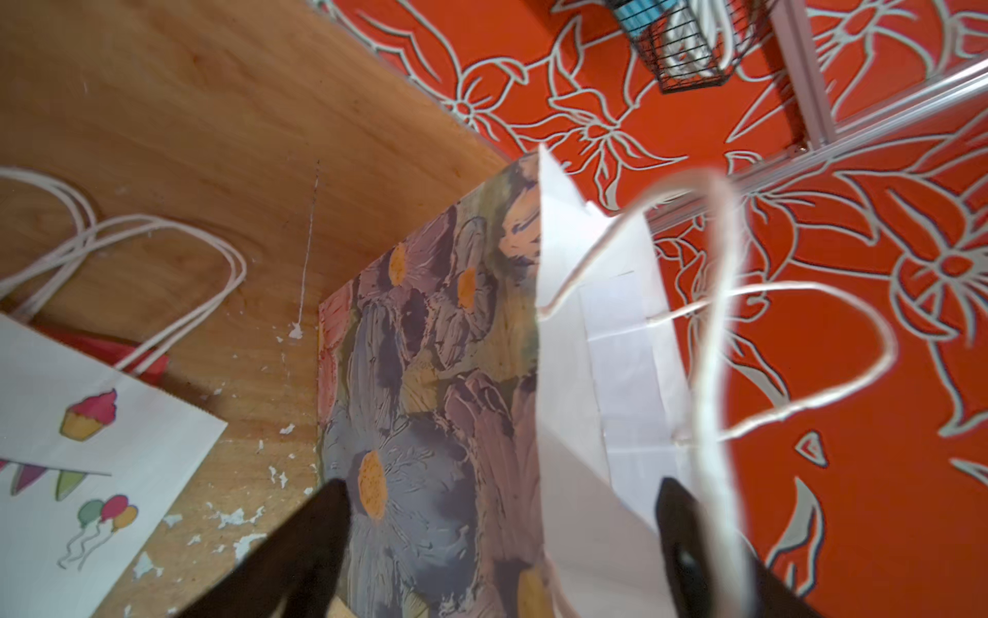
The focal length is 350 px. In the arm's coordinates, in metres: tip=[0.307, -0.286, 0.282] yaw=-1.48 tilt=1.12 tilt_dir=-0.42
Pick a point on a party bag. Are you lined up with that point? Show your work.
Party bag: pixel (499, 419)
Where the gripper would land if it went straight down: (259, 479)
Gap right in the picture ≈ 0.027 m
Gap up in the picture ≈ 0.024 m
Picture right, in the arm's axes = (cos(yaw), sin(yaw)) = (cos(-1.48), sin(-1.48)) = (0.091, -0.996)
Picture up, in the arm's axes = (-sin(yaw), cos(yaw)) = (0.996, 0.091)
Move = gap right * picture right + gap up * picture up = 0.027 * (0.091, -0.996) + 0.024 * (0.996, 0.091) = (0.026, -0.025) m
Target = tip + move = (0.307, -0.286) + (0.026, -0.025) = (0.333, -0.311) m
Length of the move = sqrt(0.026^2 + (-0.025)^2) = 0.036 m
Lined up (within 0.02 m)? 0.036 >= 0.02, so no
